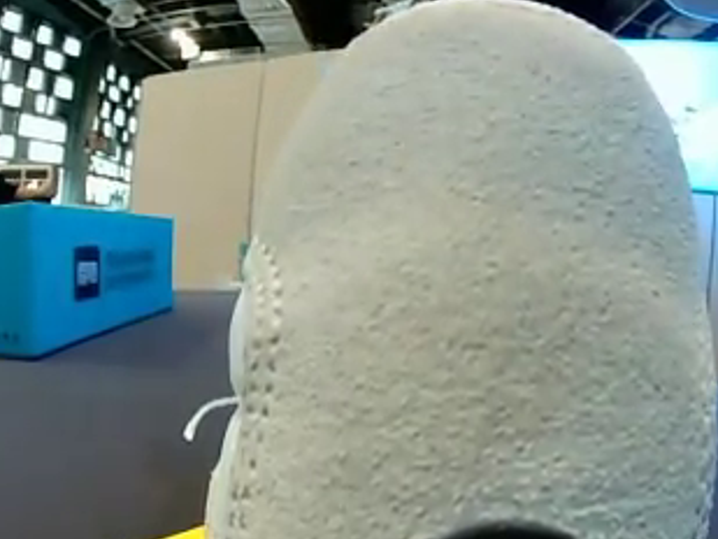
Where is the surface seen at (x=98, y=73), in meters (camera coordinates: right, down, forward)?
(-3.719, -2.846, 5.862)

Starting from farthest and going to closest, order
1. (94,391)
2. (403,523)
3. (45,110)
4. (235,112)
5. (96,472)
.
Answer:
(45,110)
(235,112)
(94,391)
(96,472)
(403,523)

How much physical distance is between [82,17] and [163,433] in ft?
24.401

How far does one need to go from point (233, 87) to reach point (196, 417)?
255.5 centimetres

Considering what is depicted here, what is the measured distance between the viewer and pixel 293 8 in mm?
5298

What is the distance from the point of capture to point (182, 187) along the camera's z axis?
2.574 meters

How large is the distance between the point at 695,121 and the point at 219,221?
2.298 m

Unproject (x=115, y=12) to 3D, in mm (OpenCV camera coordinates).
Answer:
(-3361, -3520, 5387)

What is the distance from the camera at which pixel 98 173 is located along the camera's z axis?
19.216 feet

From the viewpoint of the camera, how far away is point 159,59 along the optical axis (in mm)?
6181

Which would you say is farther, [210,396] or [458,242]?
[210,396]

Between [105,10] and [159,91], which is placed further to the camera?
[105,10]

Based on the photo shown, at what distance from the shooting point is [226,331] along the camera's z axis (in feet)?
1.800

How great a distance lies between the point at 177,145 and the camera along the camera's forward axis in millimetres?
2558

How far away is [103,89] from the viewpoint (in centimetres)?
591.1

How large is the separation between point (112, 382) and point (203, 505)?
201 millimetres

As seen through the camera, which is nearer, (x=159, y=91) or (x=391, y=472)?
(x=391, y=472)

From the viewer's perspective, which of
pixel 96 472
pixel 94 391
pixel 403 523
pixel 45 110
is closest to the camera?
pixel 403 523

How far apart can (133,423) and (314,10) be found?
6.428 m

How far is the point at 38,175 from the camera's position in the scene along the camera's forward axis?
3.096 meters

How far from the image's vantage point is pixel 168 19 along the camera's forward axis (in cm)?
574.7

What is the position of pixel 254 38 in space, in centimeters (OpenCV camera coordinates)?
(-149.2, -316.3, 609.6)

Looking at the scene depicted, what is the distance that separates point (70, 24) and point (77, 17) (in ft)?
0.517
